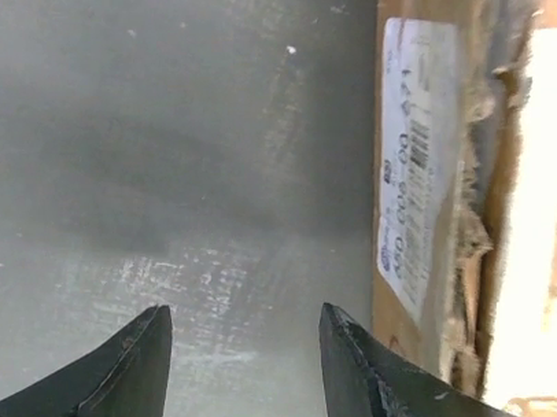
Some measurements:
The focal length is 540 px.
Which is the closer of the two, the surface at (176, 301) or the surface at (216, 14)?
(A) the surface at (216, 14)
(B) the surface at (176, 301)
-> (A)
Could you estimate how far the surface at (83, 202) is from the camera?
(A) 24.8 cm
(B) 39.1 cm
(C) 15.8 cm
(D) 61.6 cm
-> (C)
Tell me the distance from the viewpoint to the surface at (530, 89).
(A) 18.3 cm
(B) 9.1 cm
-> (B)
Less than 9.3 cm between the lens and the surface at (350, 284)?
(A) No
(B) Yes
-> (A)
